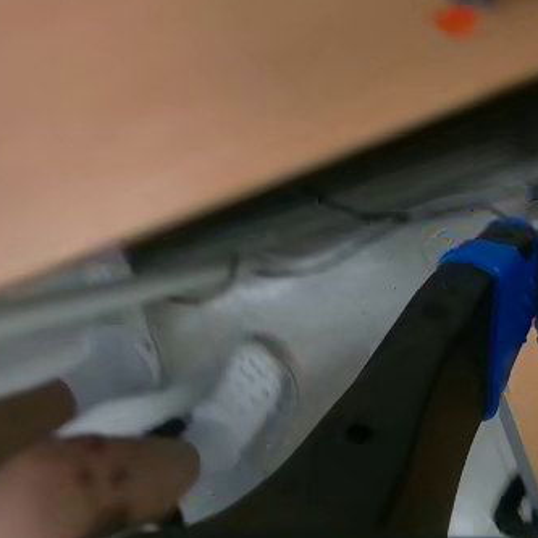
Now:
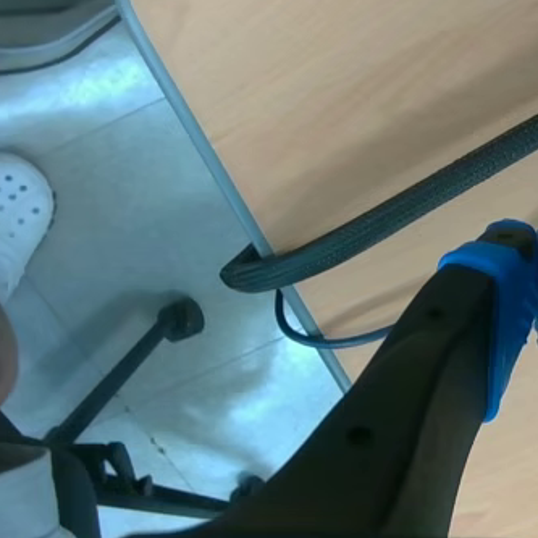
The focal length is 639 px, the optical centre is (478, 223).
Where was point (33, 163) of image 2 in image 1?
[274, 353]
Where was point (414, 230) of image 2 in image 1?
out of view
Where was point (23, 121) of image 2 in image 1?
[278, 317]
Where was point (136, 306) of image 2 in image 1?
hidden
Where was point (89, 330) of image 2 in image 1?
hidden
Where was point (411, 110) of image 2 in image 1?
out of view
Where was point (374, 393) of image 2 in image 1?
on the gripper
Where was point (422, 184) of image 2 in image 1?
out of view
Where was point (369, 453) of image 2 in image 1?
on the gripper
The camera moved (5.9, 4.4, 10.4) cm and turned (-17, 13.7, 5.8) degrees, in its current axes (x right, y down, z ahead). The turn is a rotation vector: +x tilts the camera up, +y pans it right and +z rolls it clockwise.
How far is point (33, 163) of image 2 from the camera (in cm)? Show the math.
In image 1: (274, 353)
Lens distortion: too large to triangulate
Depth ≈ 98.5 cm
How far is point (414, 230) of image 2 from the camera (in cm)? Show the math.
In image 1: out of view, so can't triangulate
Depth ≈ 33.3 cm
